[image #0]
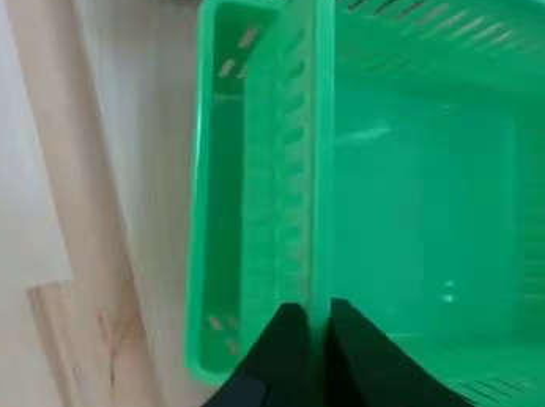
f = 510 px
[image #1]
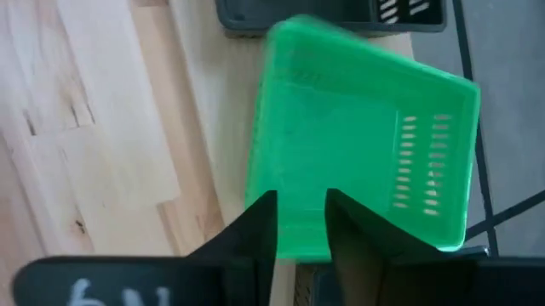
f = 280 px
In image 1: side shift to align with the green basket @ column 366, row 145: right by 3 inches
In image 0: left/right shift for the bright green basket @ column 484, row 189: right by 4 inches
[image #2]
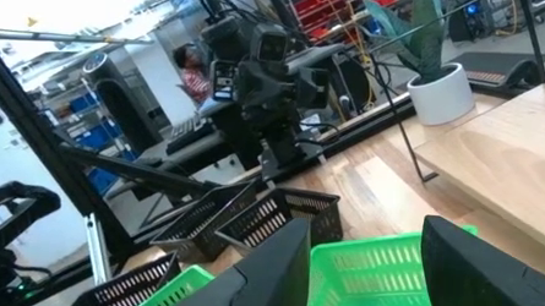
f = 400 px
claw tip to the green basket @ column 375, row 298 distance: 11 inches
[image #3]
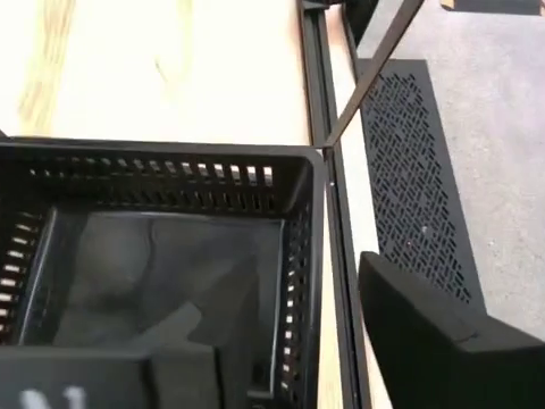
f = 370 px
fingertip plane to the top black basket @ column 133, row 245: 4 inches
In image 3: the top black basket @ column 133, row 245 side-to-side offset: left by 3 inches
